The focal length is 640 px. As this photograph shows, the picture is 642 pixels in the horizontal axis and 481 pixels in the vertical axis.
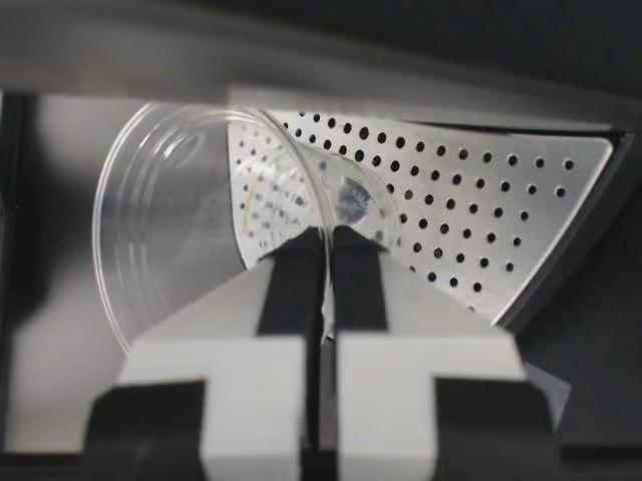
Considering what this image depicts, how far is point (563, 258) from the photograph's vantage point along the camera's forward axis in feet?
0.654

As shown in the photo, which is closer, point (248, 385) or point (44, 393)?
point (248, 385)

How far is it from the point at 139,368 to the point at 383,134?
0.618 feet

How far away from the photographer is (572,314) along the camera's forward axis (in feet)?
0.728

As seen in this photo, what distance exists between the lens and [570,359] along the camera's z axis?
0.222 meters

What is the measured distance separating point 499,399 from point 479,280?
0.514 feet

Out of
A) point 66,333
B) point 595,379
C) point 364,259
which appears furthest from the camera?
point 66,333

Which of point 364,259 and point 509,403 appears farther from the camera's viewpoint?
point 364,259

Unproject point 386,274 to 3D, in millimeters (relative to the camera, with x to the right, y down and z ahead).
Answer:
(10, 3, 92)

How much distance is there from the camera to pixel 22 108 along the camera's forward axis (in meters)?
0.547

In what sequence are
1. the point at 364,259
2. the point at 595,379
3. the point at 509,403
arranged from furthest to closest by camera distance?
the point at 595,379 → the point at 364,259 → the point at 509,403

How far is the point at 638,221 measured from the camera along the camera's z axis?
206 millimetres

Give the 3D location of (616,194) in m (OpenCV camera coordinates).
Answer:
(0.091, -0.017, 0.194)

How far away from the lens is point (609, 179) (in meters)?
0.184

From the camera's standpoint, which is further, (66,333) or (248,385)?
(66,333)

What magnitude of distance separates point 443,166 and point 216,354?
166 millimetres

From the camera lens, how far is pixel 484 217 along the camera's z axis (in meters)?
0.212

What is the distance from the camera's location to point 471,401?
2.44 inches

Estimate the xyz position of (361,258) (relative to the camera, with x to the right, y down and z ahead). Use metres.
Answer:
(0.007, 0.001, 0.098)

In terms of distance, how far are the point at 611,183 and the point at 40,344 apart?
47.5cm

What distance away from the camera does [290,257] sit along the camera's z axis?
0.100m

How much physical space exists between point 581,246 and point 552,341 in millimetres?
42

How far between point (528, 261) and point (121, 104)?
0.318 m
